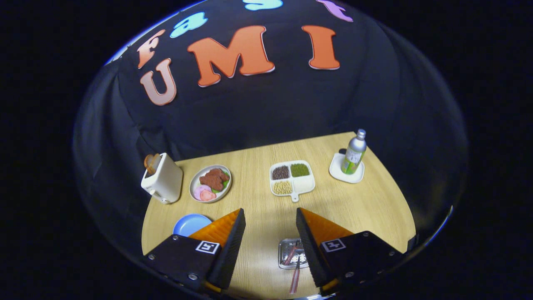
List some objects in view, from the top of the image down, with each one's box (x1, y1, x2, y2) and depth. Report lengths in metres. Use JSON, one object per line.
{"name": "green bottle", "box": [341, 129, 366, 175], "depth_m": 0.345}
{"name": "white divided tray", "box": [329, 153, 365, 183], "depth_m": 0.471}
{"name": "white toaster", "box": [141, 153, 183, 204], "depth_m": 0.414}
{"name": "white divided tray", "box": [269, 160, 316, 202], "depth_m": 0.449}
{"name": "round white plate", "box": [189, 165, 232, 203], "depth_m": 0.536}
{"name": "blue plate", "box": [173, 214, 212, 237], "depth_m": 0.372}

